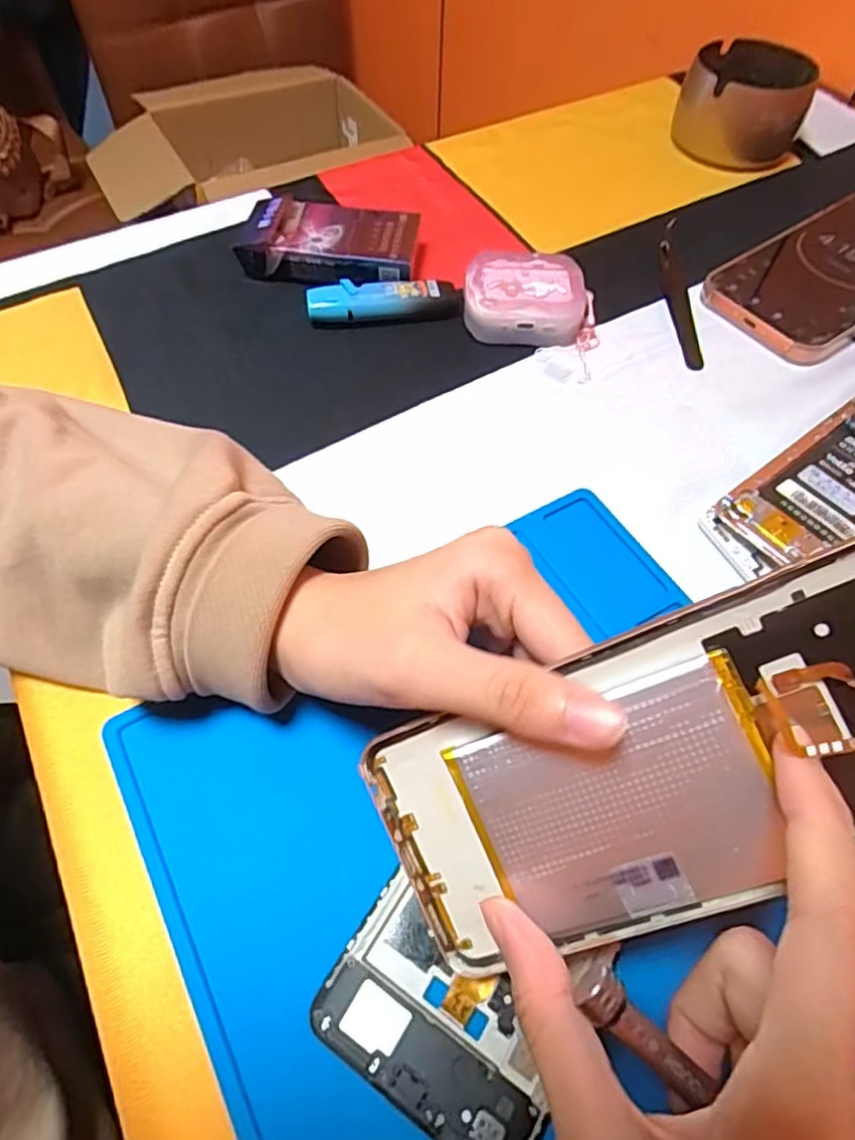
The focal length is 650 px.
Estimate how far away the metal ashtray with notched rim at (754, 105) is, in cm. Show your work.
Edges: (766, 41), (723, 170)
True size ~ 9.7 cm
Size in the image = sqrt((766 - 723)**2 + (170 - 41)**2) = 136 px
Depth = focal length * true size / size in the image = 650 * 9.7 / 136 = 46.4 cm
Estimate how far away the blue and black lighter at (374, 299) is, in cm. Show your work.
Edges: (305, 304), (462, 298)
True size ~ 8.9 cm
Size in the image = sqrt((462 - 305)**2 + (304 - 298)**2) = 157 px
Depth = focal length * true size / size in the image = 650 * 8.9 / 157 = 36.8 cm
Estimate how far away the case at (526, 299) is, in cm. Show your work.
Edges: (463, 299), (589, 299)
True size ~ 7.0 cm
Size in the image = 589 - 463 = 126 px
Depth = focal length * true size / size in the image = 650 * 7.0 / 126 = 36.1 cm
